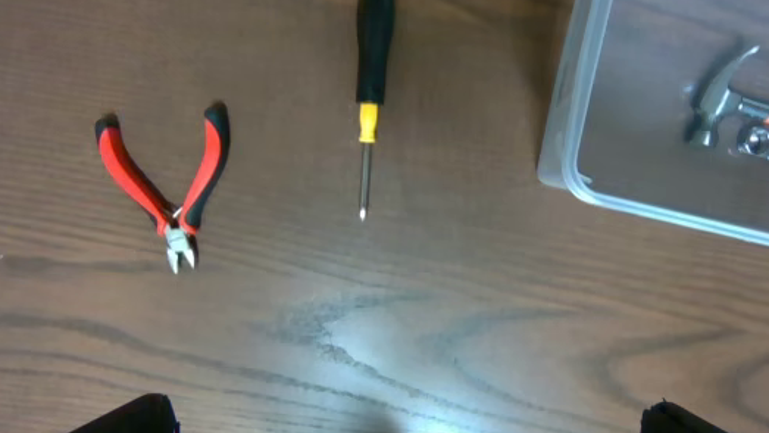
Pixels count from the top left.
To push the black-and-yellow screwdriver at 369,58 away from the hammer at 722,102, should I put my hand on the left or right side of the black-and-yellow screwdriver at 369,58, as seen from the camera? right
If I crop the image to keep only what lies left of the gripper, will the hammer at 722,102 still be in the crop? no
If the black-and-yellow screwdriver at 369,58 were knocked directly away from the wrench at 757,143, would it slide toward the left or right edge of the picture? left
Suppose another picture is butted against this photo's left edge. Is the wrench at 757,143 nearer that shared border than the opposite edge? no
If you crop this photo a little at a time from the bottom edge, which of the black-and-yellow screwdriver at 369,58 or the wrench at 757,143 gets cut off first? the wrench
